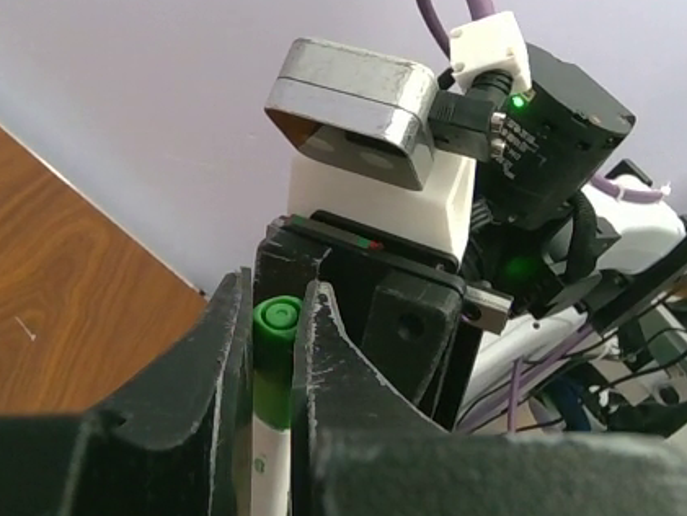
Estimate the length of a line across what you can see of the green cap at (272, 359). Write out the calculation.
Actual span ≈ 2.7 cm
Opposite edges: (266, 422), (278, 297)
Apparent span = √((278 - 266)² + (422 - 297)²) = 126 px
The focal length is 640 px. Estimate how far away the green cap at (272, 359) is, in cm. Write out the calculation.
Distance from the camera = focal length · actual span / apparent span = 640 · 2.7 / 126 = 13.7 cm
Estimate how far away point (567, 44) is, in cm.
69.1
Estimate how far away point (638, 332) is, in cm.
89.3
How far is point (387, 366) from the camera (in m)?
0.182
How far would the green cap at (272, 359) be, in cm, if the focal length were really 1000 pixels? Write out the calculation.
Distance from the camera = focal length · actual span / apparent span = 1000 · 2.7 / 126 = 21.4 cm
